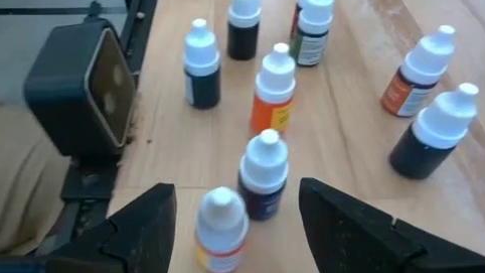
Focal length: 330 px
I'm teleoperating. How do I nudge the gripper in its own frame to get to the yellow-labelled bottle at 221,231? 0.006 m left, then 0.008 m down, then 0.011 m back
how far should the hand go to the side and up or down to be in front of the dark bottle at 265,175 0.010 m right, then 0.002 m up
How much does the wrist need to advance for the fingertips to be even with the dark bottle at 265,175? around 0.007 m
